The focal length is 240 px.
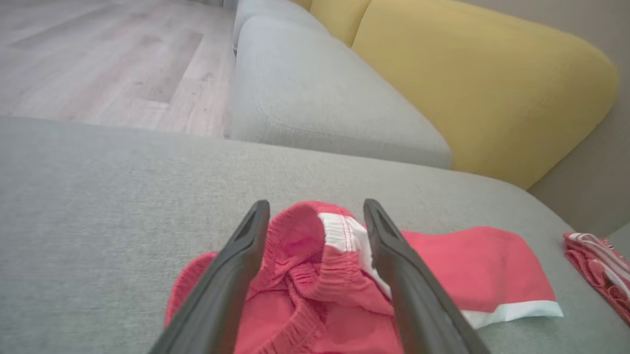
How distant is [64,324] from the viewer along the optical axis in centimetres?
12.5

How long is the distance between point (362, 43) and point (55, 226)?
1.449 m

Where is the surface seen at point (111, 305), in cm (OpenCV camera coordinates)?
(-12.1, 7.0, 13.8)

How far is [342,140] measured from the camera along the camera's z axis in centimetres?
51.5

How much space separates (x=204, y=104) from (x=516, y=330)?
1196 mm

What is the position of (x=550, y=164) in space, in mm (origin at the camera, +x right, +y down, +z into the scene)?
(691, -70, 680)

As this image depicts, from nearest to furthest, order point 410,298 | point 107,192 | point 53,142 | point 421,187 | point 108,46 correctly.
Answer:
point 410,298, point 107,192, point 53,142, point 421,187, point 108,46

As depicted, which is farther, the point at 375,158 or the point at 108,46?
the point at 108,46

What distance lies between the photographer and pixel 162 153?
0.843ft

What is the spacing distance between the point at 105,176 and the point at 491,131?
2.553 feet

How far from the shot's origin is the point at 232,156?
0.949 ft

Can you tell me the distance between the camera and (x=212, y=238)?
0.191 meters

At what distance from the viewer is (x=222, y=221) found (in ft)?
0.674

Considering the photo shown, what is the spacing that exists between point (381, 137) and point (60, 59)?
1404mm

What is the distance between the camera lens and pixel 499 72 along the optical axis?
1.978 feet

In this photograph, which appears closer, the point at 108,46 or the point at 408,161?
the point at 408,161

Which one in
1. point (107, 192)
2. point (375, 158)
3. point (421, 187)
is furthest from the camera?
point (375, 158)

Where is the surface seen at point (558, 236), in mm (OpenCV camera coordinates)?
(416, 82, 392)

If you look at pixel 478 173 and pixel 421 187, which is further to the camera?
pixel 478 173

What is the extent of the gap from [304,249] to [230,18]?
300.1 cm

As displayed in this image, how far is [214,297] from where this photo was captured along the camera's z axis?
0.063 meters

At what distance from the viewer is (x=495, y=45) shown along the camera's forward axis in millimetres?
621

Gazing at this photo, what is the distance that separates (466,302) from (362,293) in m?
0.093
